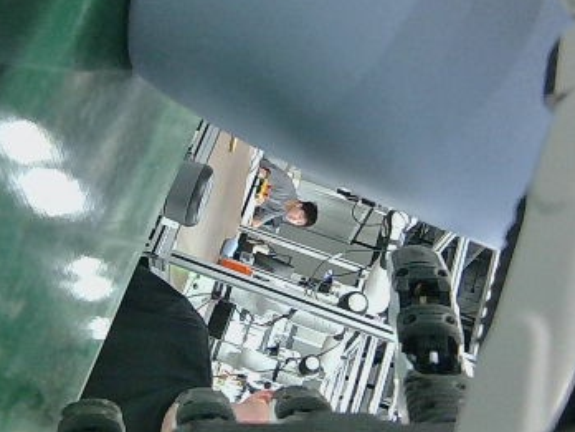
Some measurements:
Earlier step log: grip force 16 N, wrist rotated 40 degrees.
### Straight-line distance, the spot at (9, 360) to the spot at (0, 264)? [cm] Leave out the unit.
3.6

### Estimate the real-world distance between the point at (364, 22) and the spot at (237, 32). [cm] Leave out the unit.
2.9

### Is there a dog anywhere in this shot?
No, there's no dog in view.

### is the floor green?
Yes, shiny green.

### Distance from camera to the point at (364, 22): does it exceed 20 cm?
no

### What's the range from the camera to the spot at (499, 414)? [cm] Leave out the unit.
7.4

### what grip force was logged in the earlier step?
16 N

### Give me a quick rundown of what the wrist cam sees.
The view is tilted sideways in a workshop or lab with a shiny green floor and metal framing. A large smooth blue-grey surface fills the top, and dark jointed robot fingers show along the bottom and right. A dark-haired person in grey is in the background near a bench, with cables and equipment around.

